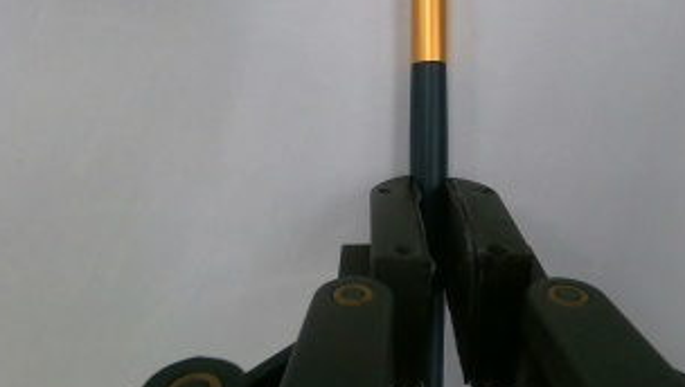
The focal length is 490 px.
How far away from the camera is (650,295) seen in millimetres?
104

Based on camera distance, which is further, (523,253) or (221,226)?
(221,226)

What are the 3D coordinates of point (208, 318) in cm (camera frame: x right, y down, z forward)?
(-3.0, 2.9, 11.3)

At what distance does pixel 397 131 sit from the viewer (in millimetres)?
108

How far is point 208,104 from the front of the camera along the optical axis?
11.2 centimetres

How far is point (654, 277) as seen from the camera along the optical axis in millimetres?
104

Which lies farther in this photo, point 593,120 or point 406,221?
point 593,120

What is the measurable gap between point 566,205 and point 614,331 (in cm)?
4.9

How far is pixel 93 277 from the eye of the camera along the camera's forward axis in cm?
11.5

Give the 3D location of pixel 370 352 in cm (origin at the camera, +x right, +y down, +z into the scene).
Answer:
(0.4, 2.0, 5.9)

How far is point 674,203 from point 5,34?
0.153m

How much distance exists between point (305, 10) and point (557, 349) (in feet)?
0.281

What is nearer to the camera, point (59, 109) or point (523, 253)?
point (523, 253)

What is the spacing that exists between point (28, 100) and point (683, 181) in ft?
0.484

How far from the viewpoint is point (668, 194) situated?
0.339 feet

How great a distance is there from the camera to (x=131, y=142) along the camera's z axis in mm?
113

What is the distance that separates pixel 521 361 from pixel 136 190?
0.290 feet

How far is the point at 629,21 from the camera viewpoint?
0.103m

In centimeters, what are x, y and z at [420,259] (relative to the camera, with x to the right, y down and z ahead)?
(1.2, 1.0, 7.2)

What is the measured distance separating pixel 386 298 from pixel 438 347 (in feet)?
0.103

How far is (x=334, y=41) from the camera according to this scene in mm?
109
